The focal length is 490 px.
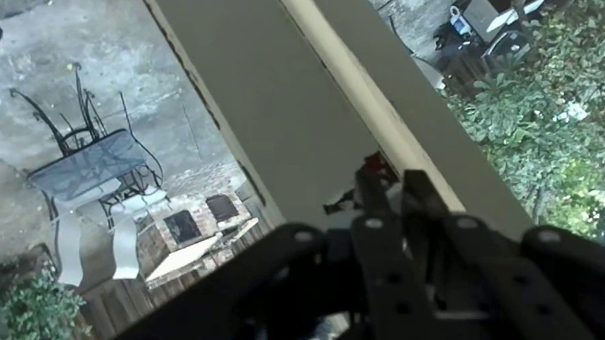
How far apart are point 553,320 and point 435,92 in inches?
10.05

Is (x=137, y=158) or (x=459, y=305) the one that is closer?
(x=459, y=305)

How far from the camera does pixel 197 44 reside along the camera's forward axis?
0.756 feet

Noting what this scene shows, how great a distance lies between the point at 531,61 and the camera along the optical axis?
7.313ft

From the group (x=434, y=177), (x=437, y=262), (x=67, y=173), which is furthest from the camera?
(x=67, y=173)

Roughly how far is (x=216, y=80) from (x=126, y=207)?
490.8 centimetres

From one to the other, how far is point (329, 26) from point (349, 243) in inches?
9.44

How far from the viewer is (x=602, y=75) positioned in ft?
7.187

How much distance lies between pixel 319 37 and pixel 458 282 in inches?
9.76

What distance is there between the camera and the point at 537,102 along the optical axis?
224.5 centimetres

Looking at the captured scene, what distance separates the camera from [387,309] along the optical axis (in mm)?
90

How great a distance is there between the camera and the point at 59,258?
436.6 cm

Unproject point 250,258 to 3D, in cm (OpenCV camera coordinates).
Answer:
(-1.2, 2.0, 11.2)

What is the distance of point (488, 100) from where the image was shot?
7.289 ft

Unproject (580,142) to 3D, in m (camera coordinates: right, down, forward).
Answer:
(1.315, -0.134, 2.348)

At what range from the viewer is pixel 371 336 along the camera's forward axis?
84 mm

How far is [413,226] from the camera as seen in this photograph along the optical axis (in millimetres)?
150

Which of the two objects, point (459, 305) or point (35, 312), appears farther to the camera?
point (35, 312)

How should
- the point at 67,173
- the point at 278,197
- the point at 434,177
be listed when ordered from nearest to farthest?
the point at 278,197 → the point at 434,177 → the point at 67,173

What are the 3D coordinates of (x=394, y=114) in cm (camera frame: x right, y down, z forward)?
(6.0, -3.6, 32.1)

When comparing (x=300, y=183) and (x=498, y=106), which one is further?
(x=498, y=106)

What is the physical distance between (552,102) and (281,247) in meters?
2.501

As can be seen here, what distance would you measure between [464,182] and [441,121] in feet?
0.138
